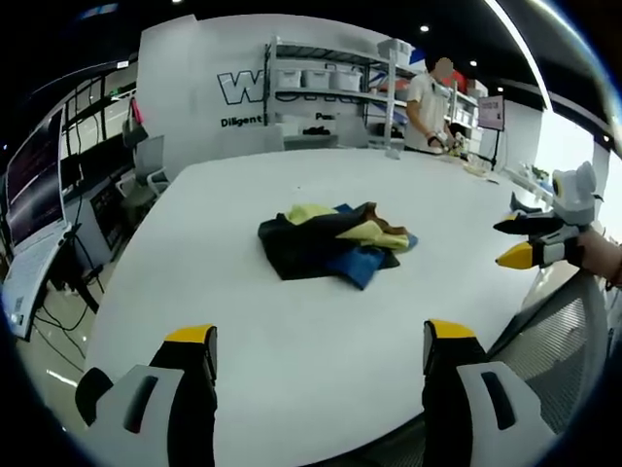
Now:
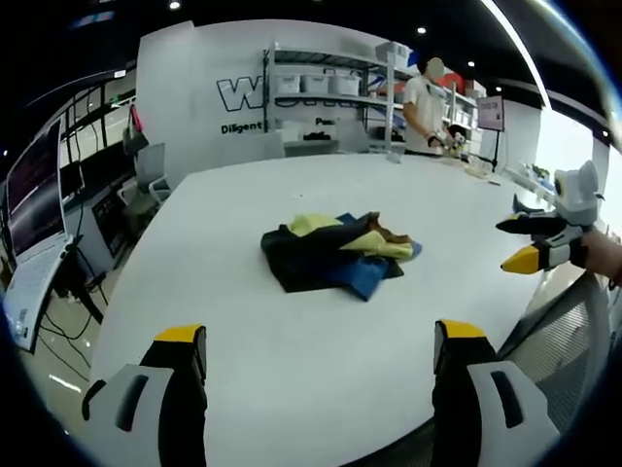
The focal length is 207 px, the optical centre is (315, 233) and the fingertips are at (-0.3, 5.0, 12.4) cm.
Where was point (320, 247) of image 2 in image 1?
[316, 235]
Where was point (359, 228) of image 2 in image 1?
[355, 217]
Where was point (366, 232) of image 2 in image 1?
[363, 221]
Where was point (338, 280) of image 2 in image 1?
[335, 269]
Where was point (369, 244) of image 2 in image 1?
[366, 234]
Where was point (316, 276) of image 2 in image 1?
[313, 265]
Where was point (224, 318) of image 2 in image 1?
[223, 309]
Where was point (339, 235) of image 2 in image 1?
[336, 223]
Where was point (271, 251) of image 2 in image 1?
[268, 240]
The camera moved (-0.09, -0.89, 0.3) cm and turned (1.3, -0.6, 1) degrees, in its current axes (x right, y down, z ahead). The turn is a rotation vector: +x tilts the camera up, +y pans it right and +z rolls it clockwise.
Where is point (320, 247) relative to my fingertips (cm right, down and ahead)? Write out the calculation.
In image 1: (316, 235)
Lens distortion: small
Without the rotation = (316, 235) rotated by (-1.3, 0.6, -1) degrees = (318, 240)
Parallax in y = 240 − 247 = -7 px, too small to triangulate
Depth ≈ 30.2 cm
Right of the camera = (x − centre x) × depth / focal length = (320 − 315) × 30.2 / 207 = 0.7 cm
Down from the camera = (y − centre y) × depth / focal length = (247 − 233) × 30.2 / 207 = 2.0 cm
From the fingertips = (right, down, depth) − fingertips = (0.7, 2.0, 30.2) − (-0.3, 5.0, 12.4) = (1.0, -3.0, 17.8) cm
Between the fingers? no
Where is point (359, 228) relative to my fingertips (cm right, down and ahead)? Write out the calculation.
In image 1: (355, 217)
Lens distortion: small
Without the rotation = (355, 217) rotated by (-1.3, 0.6, -1) degrees = (357, 221)
Parallax in y = 221 − 228 = -7 px, too small to triangulate
Depth ≈ 30.8 cm
Right of the camera = (x − centre x) × depth / focal length = (359 − 315) × 30.8 / 207 = 6.5 cm
Down from the camera = (y − centre y) × depth / focal length = (228 − 233) × 30.8 / 207 = -0.7 cm
From the fingertips = (right, down, depth) − fingertips = (6.5, -0.7, 30.8) − (-0.3, 5.0, 12.4) = (6.8, -5.7, 18.4) cm
Between the fingers? no
